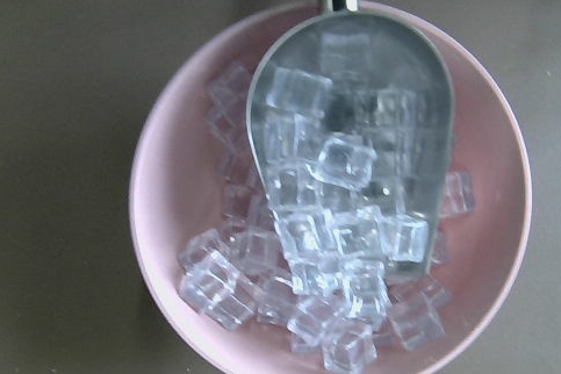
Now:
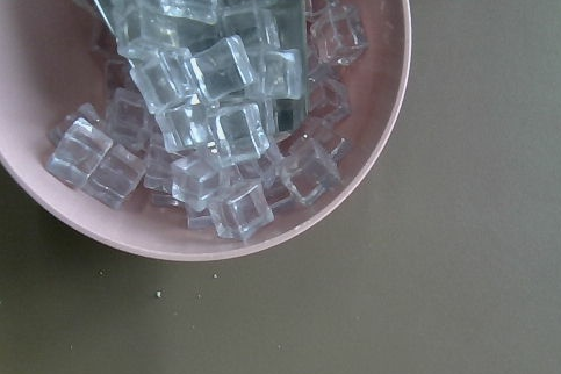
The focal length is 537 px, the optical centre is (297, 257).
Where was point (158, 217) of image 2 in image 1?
[262, 337]
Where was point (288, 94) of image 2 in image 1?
[411, 257]
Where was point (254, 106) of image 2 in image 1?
[380, 264]
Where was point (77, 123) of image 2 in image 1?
[212, 257]
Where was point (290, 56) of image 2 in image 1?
[421, 227]
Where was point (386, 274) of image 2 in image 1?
out of view
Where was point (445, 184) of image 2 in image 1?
[511, 318]
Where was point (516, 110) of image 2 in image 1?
out of view
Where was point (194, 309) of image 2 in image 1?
out of view
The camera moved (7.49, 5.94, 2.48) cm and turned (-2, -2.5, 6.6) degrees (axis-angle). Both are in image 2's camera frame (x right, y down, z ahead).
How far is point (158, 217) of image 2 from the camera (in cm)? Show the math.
Match in image 1: (262, 337)
Lens distortion: small
With the camera's turn undone = (262, 337) rotated by (2, 2.5, -6.6) degrees = (294, 320)
Shift in x = 294 - 158 = 136 px
Pixels from centre = 294 - 297 = -3 px
Depth = (focal length * move right - pixels from centre * move ahead) / shift = (537 * 7.49 - (-3) * 2.48) / 136 = (4022.13 - (-7.44)) / 136 = 4029.57 / 136 = 29.6 cm
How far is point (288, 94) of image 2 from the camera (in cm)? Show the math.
Match in image 1: (411, 257)
Lens distortion: small
With the camera's turn undone = (411, 257) rotated by (2, 2.5, -6.6) degrees = (434, 224)
Shift in x = 434 - 288 = 146 px
Pixels from centre = 434 - 297 = 137 px
Depth = (focal length * move right - pixels from centre * move ahead) / shift = (537 * 7.49 - 137 * 2.48) / 146 = (4022.13 - 339.76) / 146 = 3682.37 / 146 = 25.2 cm
